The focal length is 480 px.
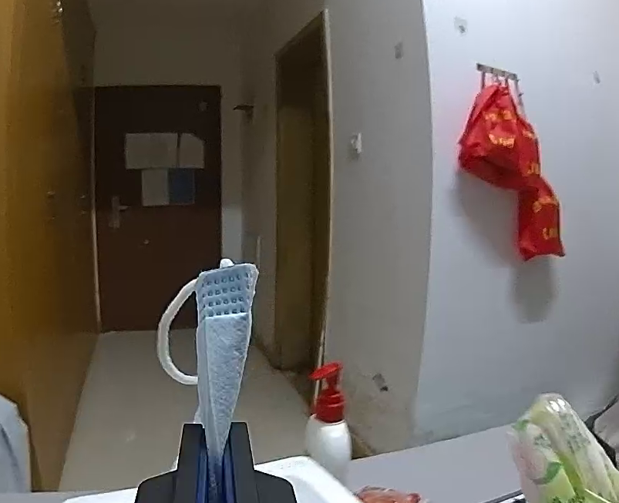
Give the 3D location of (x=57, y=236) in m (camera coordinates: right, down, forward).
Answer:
(-1.116, -0.093, 1.914)

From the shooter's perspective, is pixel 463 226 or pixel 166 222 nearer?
pixel 463 226

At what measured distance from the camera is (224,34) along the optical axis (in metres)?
3.733

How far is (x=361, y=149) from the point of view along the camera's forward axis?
1.913 metres

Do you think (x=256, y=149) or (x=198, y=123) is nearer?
(x=256, y=149)

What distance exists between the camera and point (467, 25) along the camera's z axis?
147.6 centimetres

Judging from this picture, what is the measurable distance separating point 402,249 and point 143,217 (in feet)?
8.621

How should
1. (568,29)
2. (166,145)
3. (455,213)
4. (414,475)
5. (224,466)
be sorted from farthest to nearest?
1. (166,145)
2. (568,29)
3. (455,213)
4. (414,475)
5. (224,466)

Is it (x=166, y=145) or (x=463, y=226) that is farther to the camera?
(x=166, y=145)

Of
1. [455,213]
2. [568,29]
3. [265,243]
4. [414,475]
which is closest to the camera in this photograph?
[414,475]

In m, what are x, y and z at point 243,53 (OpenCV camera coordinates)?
(-0.479, -1.651, 3.676)

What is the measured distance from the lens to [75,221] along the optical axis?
8.326ft

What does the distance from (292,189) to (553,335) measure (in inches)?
68.55

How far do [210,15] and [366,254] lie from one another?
2587 millimetres

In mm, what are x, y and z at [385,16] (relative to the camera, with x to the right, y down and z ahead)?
(324, -892, 1642)

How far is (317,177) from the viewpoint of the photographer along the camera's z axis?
2520 millimetres

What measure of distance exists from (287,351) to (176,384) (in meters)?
0.747

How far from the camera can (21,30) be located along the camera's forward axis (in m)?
1.173

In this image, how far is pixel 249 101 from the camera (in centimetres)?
357.5

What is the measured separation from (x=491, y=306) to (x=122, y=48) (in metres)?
3.399

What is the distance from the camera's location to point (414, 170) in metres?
1.570

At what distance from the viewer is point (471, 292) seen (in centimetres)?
156.7

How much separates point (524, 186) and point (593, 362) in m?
0.996
